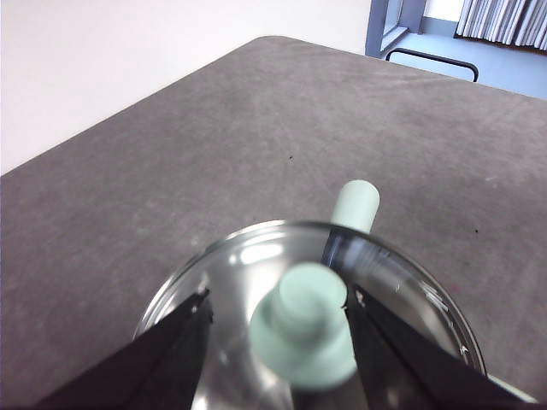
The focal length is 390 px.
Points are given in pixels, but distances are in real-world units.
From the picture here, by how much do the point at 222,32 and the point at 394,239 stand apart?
542 mm

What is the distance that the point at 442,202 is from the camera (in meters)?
0.466

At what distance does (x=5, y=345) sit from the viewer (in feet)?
1.086

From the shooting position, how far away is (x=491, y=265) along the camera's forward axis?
39.8cm

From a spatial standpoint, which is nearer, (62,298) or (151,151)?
(62,298)

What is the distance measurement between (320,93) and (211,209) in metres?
0.321

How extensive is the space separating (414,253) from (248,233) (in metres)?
0.242

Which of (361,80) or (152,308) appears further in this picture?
(361,80)

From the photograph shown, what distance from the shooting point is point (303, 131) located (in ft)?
1.892

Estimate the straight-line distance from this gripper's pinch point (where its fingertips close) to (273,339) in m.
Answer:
0.048

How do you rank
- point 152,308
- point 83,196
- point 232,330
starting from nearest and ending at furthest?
point 152,308, point 232,330, point 83,196

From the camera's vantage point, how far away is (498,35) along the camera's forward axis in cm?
275.7

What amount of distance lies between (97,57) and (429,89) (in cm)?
52.8

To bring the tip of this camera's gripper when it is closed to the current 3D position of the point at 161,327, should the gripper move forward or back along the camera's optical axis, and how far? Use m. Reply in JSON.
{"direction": "back", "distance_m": 0.029}

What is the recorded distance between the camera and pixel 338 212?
282 mm

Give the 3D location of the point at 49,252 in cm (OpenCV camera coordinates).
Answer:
(-24.0, 4.9, 40.5)

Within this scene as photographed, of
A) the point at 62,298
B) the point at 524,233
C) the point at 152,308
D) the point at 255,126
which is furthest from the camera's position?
the point at 255,126

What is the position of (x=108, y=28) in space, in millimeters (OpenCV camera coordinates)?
(-241, -249, 549)

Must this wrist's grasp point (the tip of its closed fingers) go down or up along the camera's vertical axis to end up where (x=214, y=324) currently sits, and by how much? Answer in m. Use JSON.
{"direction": "down", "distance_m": 0.036}

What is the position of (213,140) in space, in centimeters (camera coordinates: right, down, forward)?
(-9.6, -9.3, 55.8)

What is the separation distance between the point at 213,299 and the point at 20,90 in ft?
1.425

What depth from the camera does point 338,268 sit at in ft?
0.743

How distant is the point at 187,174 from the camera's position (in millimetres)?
500

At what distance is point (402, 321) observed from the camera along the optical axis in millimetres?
95

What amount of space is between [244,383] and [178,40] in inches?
23.86

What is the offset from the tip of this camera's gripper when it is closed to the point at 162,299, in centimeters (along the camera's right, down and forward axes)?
(-6.0, 1.8, 7.2)

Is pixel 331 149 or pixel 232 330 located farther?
pixel 331 149
